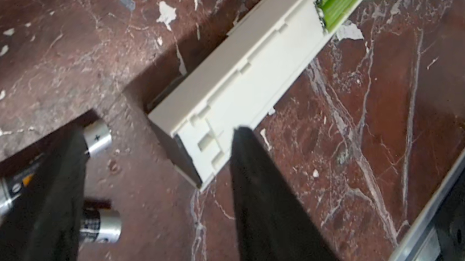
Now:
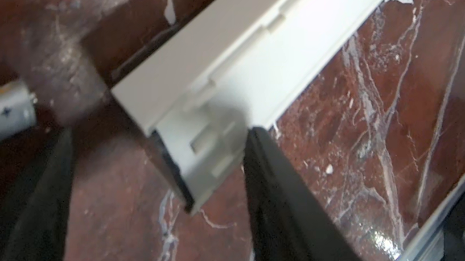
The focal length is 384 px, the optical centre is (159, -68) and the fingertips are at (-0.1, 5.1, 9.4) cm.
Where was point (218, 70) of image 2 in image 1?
[211, 99]
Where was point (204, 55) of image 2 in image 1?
[202, 90]
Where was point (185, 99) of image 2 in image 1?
[192, 118]
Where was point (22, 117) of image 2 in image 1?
[106, 139]
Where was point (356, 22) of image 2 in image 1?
[304, 61]
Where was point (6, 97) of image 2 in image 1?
[95, 129]
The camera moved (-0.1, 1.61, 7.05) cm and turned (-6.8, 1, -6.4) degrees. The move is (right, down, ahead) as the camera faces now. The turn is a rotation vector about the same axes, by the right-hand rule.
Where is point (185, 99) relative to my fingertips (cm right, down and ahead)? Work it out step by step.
In image 1: (192, 118)
Lens distortion: small, but non-square pixels can throw off triangulation
Depth ~ 8.7 cm
Right of the camera ~ 0.6 cm
Down from the camera ~ 3.5 cm
From the fingertips = (right, down, depth) - fingertips = (0.6, 3.5, 8.7) - (-0.1, 5.1, 9.4) = (0.7, -1.6, -0.7) cm
If I closed now, would that point be between the fingertips? maybe
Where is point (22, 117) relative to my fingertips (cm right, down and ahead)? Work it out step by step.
In image 1: (106, 139)
Lens distortion: small
With the camera's turn undone = (106, 139) rotated by (6.8, -1, 6.4) degrees = (83, 77)
Disparity in x = 83 - 22 = 61 px
Pixels from centre = 83 - 159 = -76 px
Depth = (focal length * move right - pixels from centre * move ahead) / disparity = (384 * (-0.1) - (-76) * 7.05) / 61 = (-38.4 - (-535.8)) / 61 = 497.4 / 61 = 8.2 cm
Right of the camera ~ -2.9 cm
Down from the camera ~ 3.7 cm
From the fingertips = (right, down, depth) - fingertips = (-2.9, 3.7, 8.2) - (-0.1, 5.1, 9.4) = (-2.8, -1.4, -1.2) cm
If I closed now, would that point be between the fingertips? no
